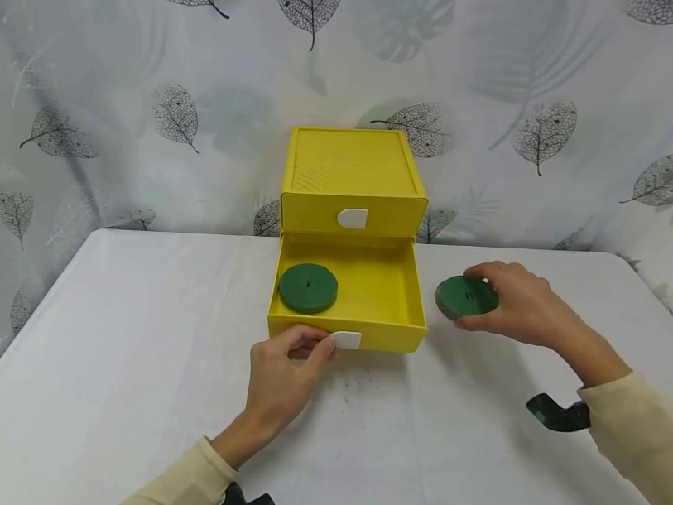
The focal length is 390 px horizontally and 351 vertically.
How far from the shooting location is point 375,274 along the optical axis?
58.6cm

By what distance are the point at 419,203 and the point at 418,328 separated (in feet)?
0.562

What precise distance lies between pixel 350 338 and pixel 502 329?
0.552 feet

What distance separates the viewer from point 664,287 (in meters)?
0.695

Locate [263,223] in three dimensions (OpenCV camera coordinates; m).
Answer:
(-0.150, -0.065, 0.786)

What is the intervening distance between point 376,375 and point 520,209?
1.428 feet

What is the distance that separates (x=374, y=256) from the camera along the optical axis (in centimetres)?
61.0

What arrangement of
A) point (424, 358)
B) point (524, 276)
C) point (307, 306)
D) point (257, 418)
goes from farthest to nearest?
point (424, 358) > point (307, 306) > point (524, 276) > point (257, 418)

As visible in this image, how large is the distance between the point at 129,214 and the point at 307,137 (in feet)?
1.256

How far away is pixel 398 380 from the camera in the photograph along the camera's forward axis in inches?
21.80

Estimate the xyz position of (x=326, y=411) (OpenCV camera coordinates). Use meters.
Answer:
(-0.014, 0.224, 0.506)

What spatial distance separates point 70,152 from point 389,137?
524 mm

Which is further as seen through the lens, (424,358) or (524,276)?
(424,358)

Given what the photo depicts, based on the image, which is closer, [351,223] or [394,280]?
[351,223]

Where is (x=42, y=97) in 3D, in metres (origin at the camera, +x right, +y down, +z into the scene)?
(-0.438, -0.256, 0.532)

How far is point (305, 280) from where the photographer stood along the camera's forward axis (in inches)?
21.41

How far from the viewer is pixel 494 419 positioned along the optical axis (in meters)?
0.524

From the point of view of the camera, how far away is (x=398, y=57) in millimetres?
558

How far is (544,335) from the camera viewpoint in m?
0.422

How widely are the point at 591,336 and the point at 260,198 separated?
553 millimetres

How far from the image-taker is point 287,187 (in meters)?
0.500

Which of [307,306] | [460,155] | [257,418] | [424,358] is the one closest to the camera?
[257,418]
